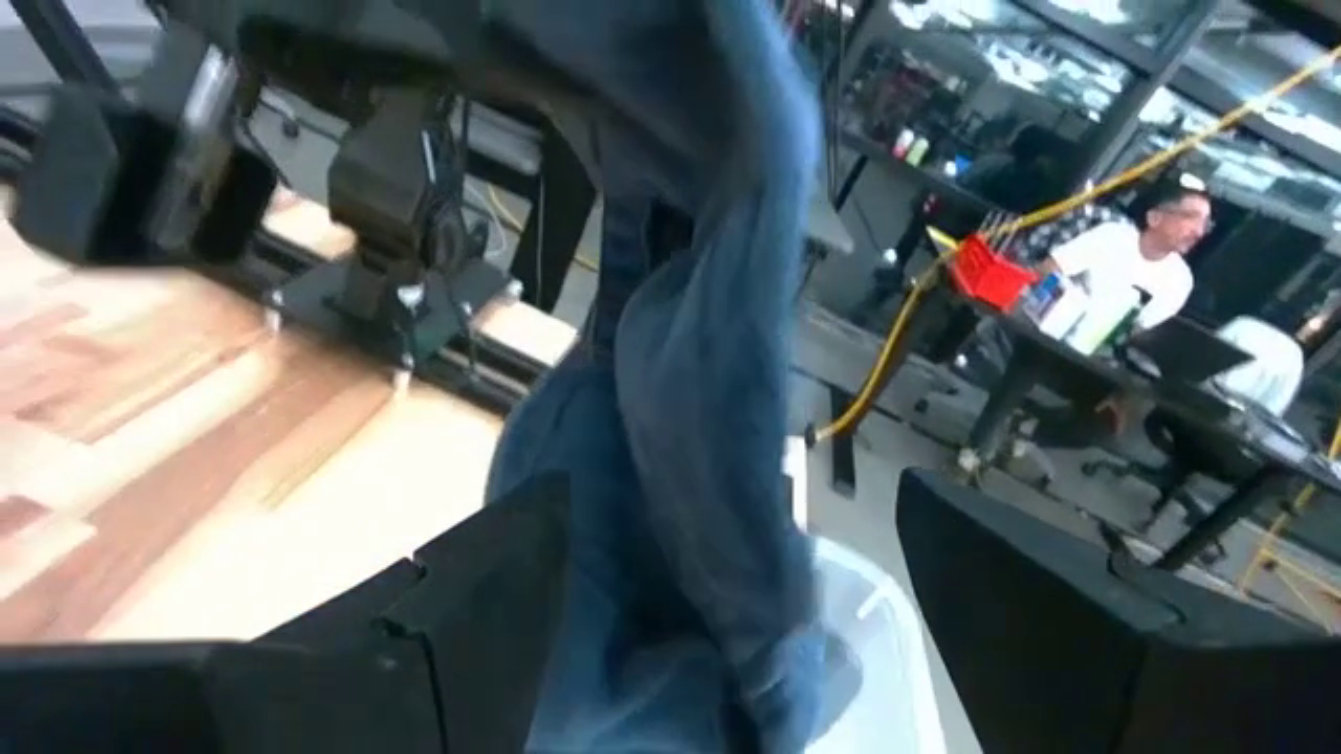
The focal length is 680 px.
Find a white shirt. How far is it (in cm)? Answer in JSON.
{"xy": [1101, 260], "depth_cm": 226.0}
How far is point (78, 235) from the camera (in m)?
0.134
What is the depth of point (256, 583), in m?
0.351
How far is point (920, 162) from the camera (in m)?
3.426
